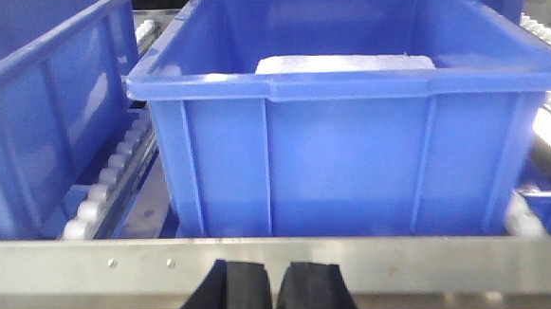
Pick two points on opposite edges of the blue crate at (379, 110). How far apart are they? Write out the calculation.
True span ≈ 31.9 cm
Opposite edges: (151, 110), (535, 110)
Apparent span = 535 - 151 = 384 px
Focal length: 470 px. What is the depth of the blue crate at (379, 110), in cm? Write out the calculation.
Distance = focal length × true span / apparent span = 470 × 31.9 / 384 = 39.0 cm
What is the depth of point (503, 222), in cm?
45.7
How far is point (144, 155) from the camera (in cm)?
65.7
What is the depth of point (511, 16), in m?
0.771
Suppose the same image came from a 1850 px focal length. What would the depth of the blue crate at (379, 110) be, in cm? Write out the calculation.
Distance = focal length × true span / apparent span = 1850 × 31.9 / 384 = 153.7 cm
